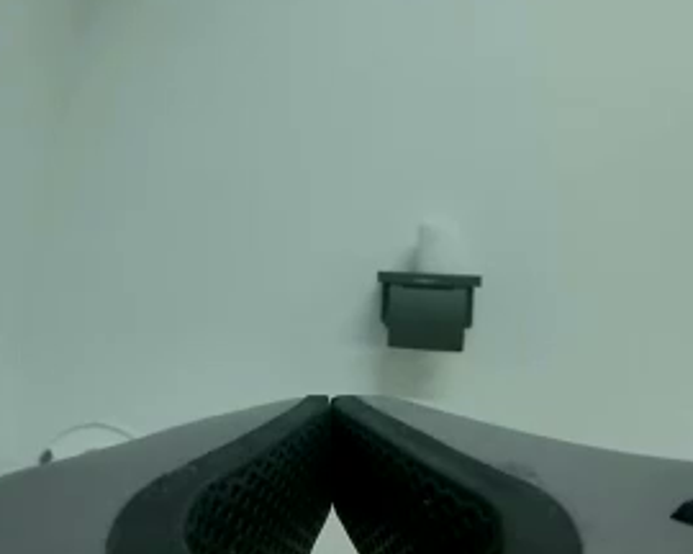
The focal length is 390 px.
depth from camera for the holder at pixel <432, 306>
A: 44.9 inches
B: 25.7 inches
B
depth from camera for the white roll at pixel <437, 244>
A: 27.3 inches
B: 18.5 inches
A
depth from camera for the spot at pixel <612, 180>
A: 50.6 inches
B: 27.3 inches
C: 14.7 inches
B
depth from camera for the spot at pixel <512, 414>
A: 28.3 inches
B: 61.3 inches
A
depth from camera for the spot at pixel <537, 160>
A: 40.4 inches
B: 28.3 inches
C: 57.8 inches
B
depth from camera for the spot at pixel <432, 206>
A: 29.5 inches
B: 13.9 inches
A
